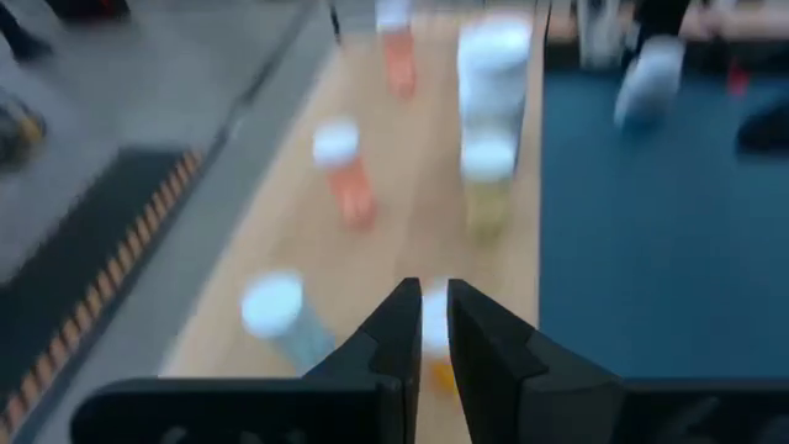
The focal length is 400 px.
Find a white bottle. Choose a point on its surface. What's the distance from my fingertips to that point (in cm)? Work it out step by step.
Where the fingertips would meet: at (435, 295), depth: about 11.0 cm
White bottle: at (654, 75), depth: about 42.4 cm
Ahead = object depth - fingertip depth = 42.4 - 11.0 = 31.4 cm
Right of the fingertips: about 26.5 cm
Down from the fingertips: about -18.0 cm
Straight-line distance = sqrt(ahead^2 + right^2 + down^2) = sqrt(31.4^2 + 26.5^2 + (-18.0)^2) = 44.9 cm
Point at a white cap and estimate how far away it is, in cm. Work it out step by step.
Position in the image: (273, 301)
Edge pixels: (271, 273), (271, 337)
Span in pixels = 337 - 273 = 64 px
Actual span: about 2.7 cm
Depth = focal length * actual span / span in pixels = 400 * 2.7 / 64 = 16.9 cm
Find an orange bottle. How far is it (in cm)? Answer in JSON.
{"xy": [335, 143], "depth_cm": 21.6}
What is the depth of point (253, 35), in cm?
252.7
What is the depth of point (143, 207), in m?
1.74
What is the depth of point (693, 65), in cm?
50.9
